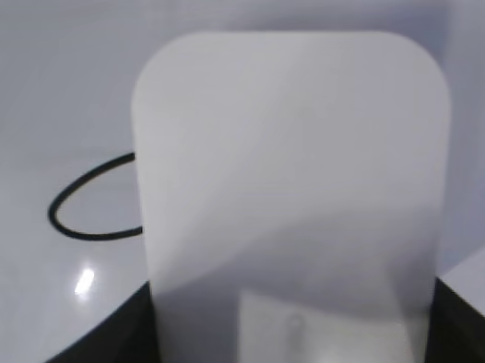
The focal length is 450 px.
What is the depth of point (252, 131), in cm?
8.5
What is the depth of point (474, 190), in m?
0.129
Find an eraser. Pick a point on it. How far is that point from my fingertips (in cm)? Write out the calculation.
Where the fingertips would meet: pixel (292, 299), depth ≈ 12.1 cm
Eraser: pixel (290, 184), depth ≈ 8.8 cm
Forward = object depth - fingertip depth = 8.8 - 12.1 = -3.3 cm
Right of the fingertips ≈ 0.0 cm
Down from the fingertips ≈ -2.9 cm
Straight-line distance = √(forward² + right² + down²) = √((-3.3)² + 0.0² + (-2.9)²) = 4.4 cm
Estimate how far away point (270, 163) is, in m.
0.086
